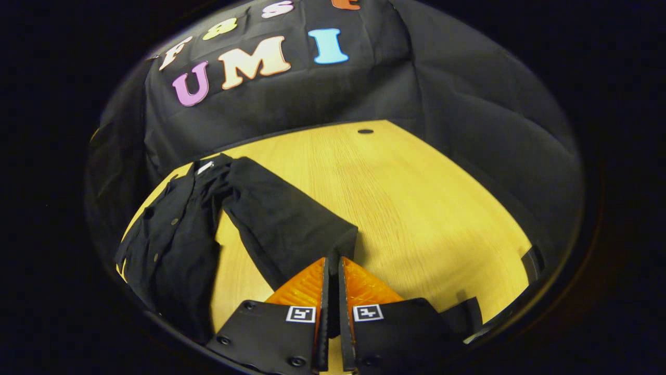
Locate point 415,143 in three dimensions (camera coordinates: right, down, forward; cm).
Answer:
(25.3, -20.0, 43.0)

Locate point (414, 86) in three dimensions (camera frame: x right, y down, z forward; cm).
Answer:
(46.1, -71.7, 62.7)

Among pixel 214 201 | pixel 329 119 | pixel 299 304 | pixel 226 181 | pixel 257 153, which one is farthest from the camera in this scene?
pixel 329 119

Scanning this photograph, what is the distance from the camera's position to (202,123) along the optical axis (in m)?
0.658

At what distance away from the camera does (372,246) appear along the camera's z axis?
8.10 inches

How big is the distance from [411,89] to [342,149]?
27.68 inches

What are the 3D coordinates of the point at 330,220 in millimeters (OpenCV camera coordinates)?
(1, 26, 241)

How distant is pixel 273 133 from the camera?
0.802 m

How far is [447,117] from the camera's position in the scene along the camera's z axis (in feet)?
1.848

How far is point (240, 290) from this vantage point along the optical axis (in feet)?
0.546

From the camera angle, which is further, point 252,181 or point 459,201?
point 252,181

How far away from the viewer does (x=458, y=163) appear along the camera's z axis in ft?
2.036

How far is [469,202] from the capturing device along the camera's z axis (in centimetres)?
23.1

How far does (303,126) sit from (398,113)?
1.719ft

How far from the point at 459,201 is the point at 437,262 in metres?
0.145

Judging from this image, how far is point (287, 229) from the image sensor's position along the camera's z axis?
9.22 inches

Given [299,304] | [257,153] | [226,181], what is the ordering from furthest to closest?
1. [257,153]
2. [226,181]
3. [299,304]

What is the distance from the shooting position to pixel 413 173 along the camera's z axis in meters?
0.316

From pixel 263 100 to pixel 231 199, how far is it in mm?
685

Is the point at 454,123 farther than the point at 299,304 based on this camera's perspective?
Yes

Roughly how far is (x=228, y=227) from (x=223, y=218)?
3.3cm

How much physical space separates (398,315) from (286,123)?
3.026ft

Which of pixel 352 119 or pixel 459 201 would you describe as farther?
pixel 352 119
